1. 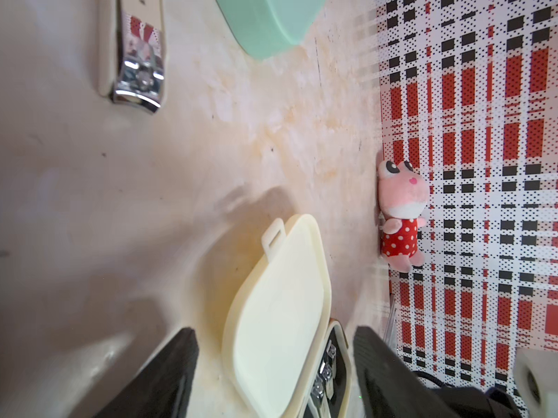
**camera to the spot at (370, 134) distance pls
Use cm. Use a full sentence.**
The spot at (370, 134) appears at a camera distance of 42.9 cm.

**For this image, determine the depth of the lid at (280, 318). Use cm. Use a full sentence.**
The camera is separated from the lid at (280, 318) by 14.4 cm.

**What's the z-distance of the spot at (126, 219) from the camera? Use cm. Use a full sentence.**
The camera sees the spot at (126, 219) at a depth of 8.5 cm.

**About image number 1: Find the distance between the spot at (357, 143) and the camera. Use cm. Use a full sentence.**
The spot at (357, 143) lies at roughly 35.3 cm from the camera.

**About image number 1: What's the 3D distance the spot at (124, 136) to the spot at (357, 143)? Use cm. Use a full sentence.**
The real-world distance between the spot at (124, 136) and the spot at (357, 143) is approximately 32.7 cm.

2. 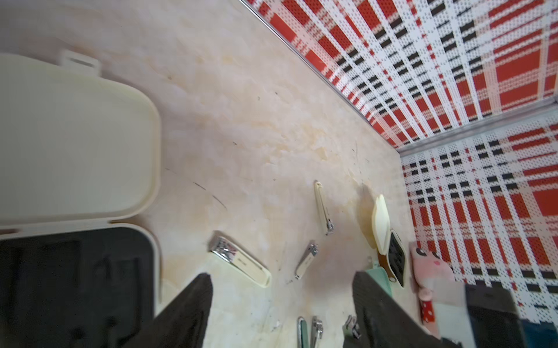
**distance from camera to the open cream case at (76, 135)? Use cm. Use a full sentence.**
Relative to the camera, the open cream case at (76, 135) sits at a depth of 14.2 cm.

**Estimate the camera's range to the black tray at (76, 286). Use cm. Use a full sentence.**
The camera sees the black tray at (76, 286) at a depth of 13.1 cm.

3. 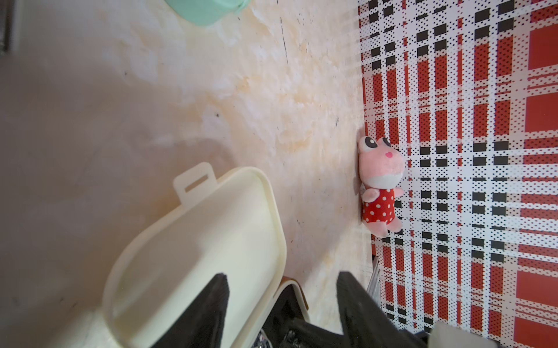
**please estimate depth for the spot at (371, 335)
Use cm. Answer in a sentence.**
The distance from the camera to the spot at (371, 335) comes out to 6.1 cm.

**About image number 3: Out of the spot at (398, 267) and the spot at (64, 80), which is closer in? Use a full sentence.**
Comparing the spot at (398, 267) and the spot at (64, 80), the smaller distance from the camera belongs to the spot at (64, 80).

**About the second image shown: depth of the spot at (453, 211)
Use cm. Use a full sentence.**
Along the camera's viewing axis, the spot at (453, 211) is 67.2 cm out.

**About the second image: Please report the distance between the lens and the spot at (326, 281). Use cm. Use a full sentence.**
From the lens, the spot at (326, 281) is about 31.3 cm away.

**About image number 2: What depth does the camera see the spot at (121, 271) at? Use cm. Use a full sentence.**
Measured from the camera, the spot at (121, 271) is 14.7 cm away.

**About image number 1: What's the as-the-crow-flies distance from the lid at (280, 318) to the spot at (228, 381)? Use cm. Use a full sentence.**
The vector from the lid at (280, 318) to the spot at (228, 381) has a length of 4.1 cm.

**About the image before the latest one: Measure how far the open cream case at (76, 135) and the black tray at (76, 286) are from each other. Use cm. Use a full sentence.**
The black tray at (76, 286) lies at a distance from the open cream case at (76, 135) of about 9.8 cm.

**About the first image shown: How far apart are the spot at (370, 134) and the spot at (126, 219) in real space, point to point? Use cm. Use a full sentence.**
distance from the spot at (370, 134) to the spot at (126, 219) is roughly 43.0 cm

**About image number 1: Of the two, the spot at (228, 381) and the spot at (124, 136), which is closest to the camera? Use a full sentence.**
Comparing how far the spot at (228, 381) and the spot at (124, 136) are from the camera, the nearer is the spot at (124, 136).

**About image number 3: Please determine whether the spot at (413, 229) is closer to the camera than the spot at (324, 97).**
Nope.

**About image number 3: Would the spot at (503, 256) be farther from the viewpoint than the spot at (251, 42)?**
Yep.

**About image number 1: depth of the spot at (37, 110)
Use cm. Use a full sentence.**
The picture puts the spot at (37, 110) at a depth of 6.5 cm.

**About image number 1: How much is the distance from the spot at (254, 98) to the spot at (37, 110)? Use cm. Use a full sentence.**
The actual distance between the spot at (254, 98) and the spot at (37, 110) is close to 10.5 cm.

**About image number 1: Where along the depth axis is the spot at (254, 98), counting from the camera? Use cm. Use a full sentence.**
The distance from the camera to the spot at (254, 98) is 14.7 cm.

